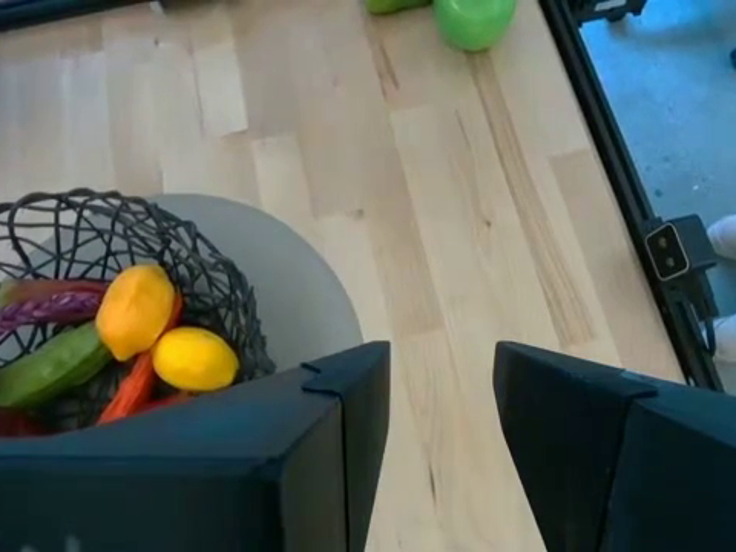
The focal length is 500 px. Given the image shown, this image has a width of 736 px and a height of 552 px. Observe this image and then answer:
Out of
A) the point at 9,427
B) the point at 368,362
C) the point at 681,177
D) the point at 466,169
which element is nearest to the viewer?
the point at 368,362

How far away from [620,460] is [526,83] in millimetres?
502

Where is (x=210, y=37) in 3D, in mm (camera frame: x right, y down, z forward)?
(-169, -257, 545)

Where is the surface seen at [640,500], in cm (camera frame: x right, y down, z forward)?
(3.4, 2.8, 5.9)

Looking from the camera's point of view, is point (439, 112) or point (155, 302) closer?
point (155, 302)

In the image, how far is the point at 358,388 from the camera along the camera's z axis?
0.07 metres

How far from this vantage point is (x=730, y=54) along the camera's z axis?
50.80 inches

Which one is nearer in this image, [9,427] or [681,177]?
[9,427]

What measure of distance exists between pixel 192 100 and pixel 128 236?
0.17 m

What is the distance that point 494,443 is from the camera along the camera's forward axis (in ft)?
1.33

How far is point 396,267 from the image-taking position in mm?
454

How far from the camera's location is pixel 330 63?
52.2 cm

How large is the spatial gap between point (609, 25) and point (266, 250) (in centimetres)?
136.5

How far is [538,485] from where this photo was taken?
87mm

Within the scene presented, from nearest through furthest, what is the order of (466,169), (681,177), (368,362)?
(368,362), (466,169), (681,177)

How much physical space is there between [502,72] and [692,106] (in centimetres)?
107.7

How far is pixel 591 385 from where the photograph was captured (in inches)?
2.78

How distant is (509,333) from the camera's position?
428 mm

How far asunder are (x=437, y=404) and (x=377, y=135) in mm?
264

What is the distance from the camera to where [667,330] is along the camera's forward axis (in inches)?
16.58

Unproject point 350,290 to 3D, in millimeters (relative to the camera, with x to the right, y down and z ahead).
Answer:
(-15, 13, 453)

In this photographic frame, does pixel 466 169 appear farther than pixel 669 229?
Yes

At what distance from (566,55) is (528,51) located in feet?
0.13
